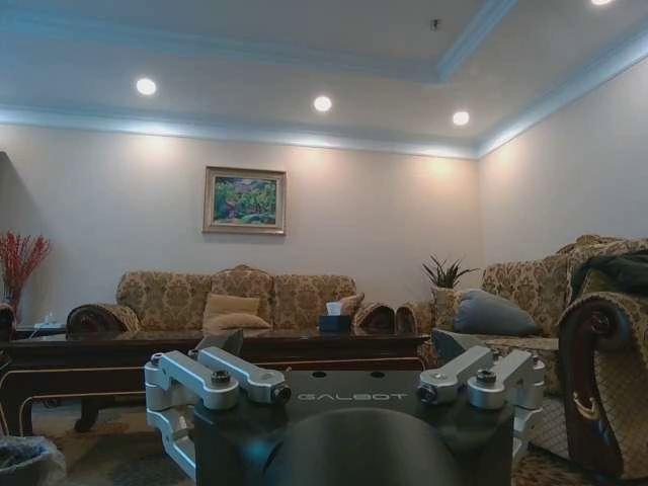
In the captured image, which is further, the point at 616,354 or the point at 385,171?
the point at 385,171

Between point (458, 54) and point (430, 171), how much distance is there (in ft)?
5.00

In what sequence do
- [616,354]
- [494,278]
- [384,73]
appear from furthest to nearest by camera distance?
[384,73]
[494,278]
[616,354]

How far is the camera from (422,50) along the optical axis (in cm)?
313.8

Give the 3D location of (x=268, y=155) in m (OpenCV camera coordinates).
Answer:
(-0.509, -0.926, 4.045)

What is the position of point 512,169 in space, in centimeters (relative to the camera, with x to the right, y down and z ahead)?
(195.7, -77.5, 398.1)

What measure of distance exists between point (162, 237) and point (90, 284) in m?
0.72

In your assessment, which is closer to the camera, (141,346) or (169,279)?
(141,346)

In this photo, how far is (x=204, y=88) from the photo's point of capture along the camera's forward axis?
3488 millimetres

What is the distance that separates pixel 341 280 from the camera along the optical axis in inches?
143.79

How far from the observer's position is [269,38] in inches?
118.19

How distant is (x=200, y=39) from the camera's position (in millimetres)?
2954

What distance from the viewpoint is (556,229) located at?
11.119 ft

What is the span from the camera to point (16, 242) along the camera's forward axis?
3.23 metres

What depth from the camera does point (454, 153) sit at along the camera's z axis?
14.763 ft

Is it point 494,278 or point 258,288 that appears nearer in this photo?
point 494,278

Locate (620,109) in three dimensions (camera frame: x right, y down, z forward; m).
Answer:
(2.180, -0.989, 2.842)

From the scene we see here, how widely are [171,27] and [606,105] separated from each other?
10.769 ft

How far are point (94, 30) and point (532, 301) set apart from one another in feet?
11.46

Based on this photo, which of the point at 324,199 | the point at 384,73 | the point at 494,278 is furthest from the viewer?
the point at 324,199

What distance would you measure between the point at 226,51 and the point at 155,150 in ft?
4.33

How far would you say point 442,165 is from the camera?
4473 millimetres

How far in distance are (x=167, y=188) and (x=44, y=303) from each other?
1433mm
